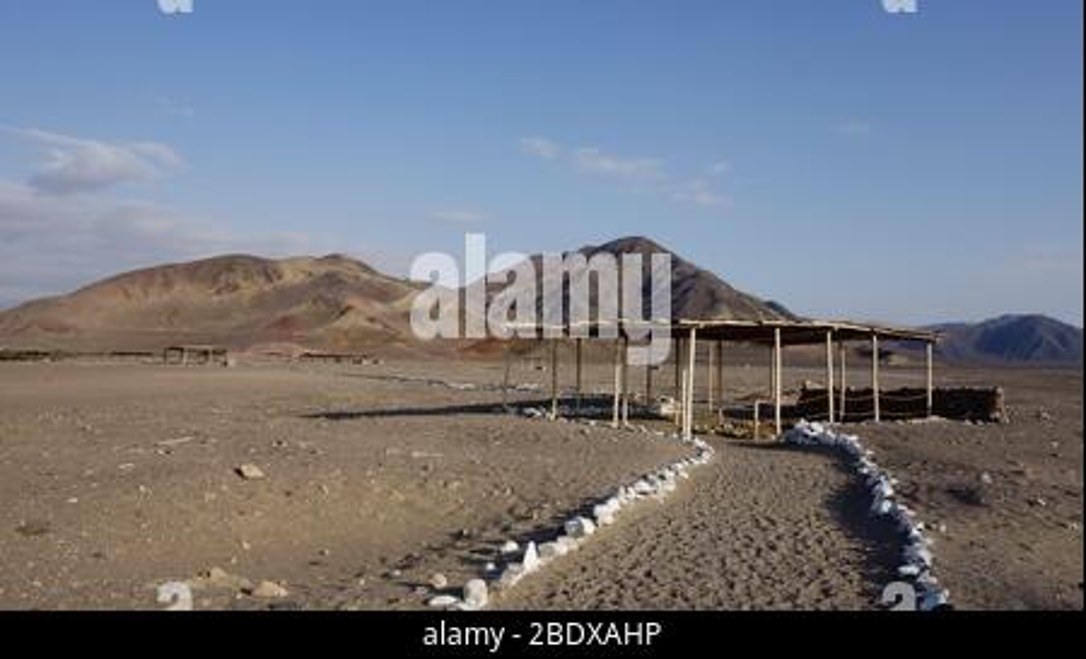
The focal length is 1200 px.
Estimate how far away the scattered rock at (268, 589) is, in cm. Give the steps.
Edges: (253, 588), (289, 591)
Physical span ≈ 28.8 cm
Span in the image = sqrt((289 - 253)^2 + (591 - 588)^2) = 36 px
Depth = focal length * physical span / span in the image = 1200 * 28.8 / 36 = 960.0 cm
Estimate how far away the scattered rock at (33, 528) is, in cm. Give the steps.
Edges: (15, 528), (50, 528)
Physical span ≈ 33.6 cm
Span in the image = 50 - 15 = 35 px
Depth = focal length * physical span / span in the image = 1200 * 33.6 / 35 = 1152.0 cm
